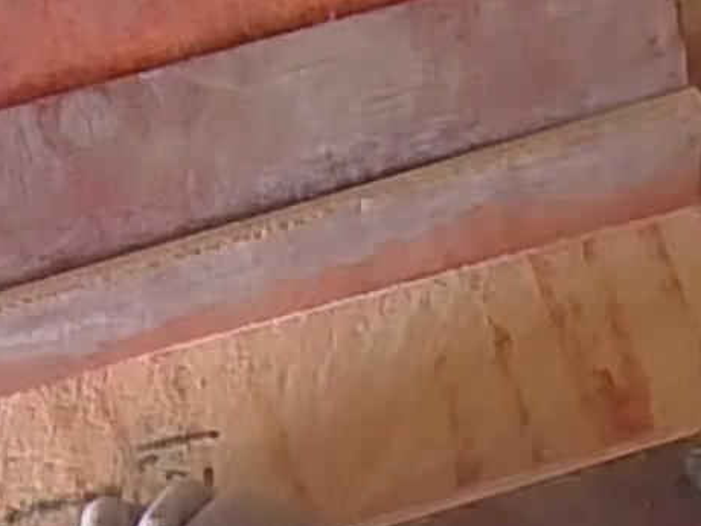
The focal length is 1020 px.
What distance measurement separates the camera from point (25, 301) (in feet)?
1.32

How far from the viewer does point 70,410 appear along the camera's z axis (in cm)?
45.2

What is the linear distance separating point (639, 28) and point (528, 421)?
0.578ft

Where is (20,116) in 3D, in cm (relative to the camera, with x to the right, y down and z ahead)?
(-12.6, -5.6, 38.2)

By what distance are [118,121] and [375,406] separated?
0.17 meters

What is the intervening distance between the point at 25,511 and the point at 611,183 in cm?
29.4

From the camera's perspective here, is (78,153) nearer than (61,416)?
Yes

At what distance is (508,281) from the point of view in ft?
1.56

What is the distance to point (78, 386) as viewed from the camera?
17.83 inches

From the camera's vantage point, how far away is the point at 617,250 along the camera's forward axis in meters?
0.48

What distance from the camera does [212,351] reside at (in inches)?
18.10

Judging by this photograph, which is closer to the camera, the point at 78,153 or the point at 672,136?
the point at 78,153

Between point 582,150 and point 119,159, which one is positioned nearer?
point 119,159

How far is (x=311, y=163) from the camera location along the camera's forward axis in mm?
420

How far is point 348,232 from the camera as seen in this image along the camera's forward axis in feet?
1.39

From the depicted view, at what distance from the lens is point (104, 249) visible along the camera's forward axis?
421mm

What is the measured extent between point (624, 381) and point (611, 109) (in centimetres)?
12.3

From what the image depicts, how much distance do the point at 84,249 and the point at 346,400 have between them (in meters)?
0.14

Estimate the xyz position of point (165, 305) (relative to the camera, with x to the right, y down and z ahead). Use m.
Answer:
(-0.077, 0.018, 0.421)

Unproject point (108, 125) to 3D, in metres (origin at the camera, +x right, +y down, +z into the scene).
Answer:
(-0.093, -0.053, 0.388)

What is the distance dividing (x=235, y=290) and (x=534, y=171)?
5.29 inches
